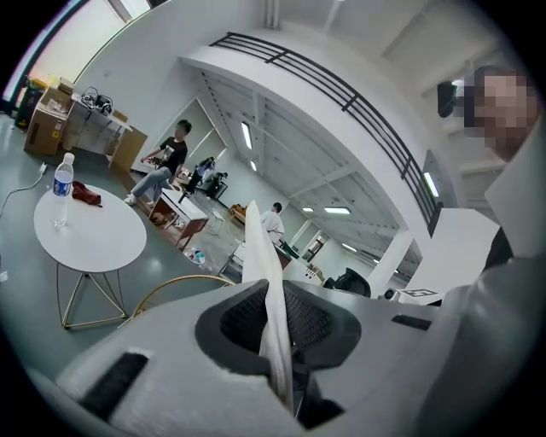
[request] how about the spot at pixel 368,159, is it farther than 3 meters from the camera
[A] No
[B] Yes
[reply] A
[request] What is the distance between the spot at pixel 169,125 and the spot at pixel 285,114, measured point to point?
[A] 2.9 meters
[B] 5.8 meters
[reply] A
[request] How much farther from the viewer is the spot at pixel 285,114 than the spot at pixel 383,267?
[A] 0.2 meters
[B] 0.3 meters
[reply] B
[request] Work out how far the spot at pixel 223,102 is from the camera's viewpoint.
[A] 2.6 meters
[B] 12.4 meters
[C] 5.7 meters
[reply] A
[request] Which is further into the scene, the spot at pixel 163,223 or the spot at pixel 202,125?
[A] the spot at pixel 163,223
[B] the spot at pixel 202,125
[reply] B
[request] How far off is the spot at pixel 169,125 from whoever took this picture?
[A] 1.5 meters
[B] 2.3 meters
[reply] B
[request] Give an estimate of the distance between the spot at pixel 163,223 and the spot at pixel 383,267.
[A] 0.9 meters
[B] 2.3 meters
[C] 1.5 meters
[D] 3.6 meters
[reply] D
